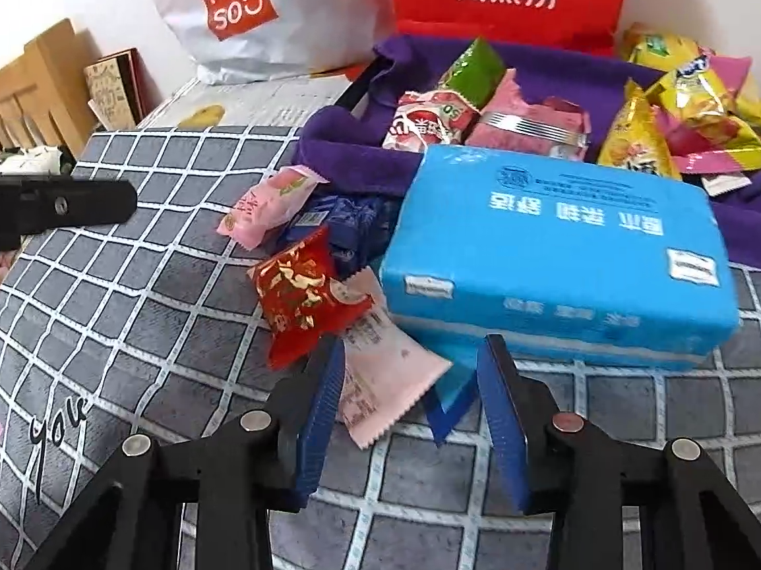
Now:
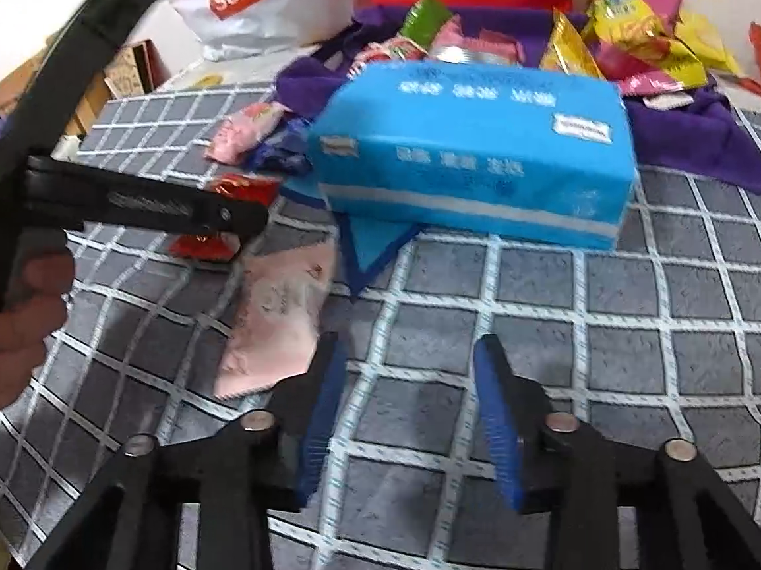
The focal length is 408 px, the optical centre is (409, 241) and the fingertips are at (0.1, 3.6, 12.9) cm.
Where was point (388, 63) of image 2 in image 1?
[456, 146]
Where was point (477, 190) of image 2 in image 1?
[583, 333]
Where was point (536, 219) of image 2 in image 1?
[630, 353]
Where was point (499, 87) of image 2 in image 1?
[605, 207]
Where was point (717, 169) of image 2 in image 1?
out of view
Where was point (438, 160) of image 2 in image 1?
[552, 311]
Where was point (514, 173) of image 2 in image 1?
[629, 324]
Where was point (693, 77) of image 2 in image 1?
[754, 160]
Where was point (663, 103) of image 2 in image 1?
[720, 183]
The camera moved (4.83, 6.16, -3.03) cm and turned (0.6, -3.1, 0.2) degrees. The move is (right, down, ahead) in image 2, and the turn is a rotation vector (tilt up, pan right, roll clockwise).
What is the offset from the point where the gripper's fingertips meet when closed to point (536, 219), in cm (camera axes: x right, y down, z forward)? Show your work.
Same point in image 1: (630, 353)
Lens distortion: too large to triangulate
Depth by eye ≈ 18.2 cm
Right of the camera ≈ 5.9 cm
Down from the camera ≈ -1.0 cm
From the fingertips = (right, down, depth) - fingertips = (5.9, -1.0, 18.2) - (0.1, 3.6, 12.9) = (5.8, -4.6, 5.3) cm
Is that point where the fingertips would close? no
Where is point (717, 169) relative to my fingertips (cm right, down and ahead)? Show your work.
Same point in image 1: out of view, so can't triangulate
Depth by eye ≈ 20.8 cm
Right of the camera ≈ 20.2 cm
Down from the camera ≈ -4.7 cm
From the fingertips = (right, down, depth) - fingertips = (20.2, -4.7, 20.8) - (0.1, 3.6, 12.9) = (20.1, -8.3, 7.9) cm
Is that point where the fingertips would close? no
